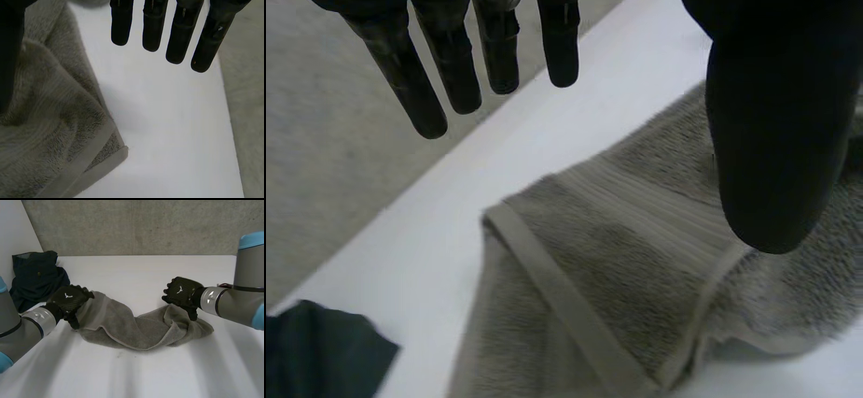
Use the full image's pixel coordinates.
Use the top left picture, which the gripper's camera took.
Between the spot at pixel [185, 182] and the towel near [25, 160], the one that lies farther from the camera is the spot at pixel [185, 182].
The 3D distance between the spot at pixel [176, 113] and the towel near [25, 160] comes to 28.2 cm.
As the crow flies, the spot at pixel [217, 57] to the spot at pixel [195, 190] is 44.0 cm.
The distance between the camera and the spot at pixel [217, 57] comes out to 67.8 cm.
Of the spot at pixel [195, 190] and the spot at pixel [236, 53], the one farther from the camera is the spot at pixel [236, 53].
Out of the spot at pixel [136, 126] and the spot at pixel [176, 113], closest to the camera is the spot at pixel [136, 126].
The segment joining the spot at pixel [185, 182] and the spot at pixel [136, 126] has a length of 14.1 cm.
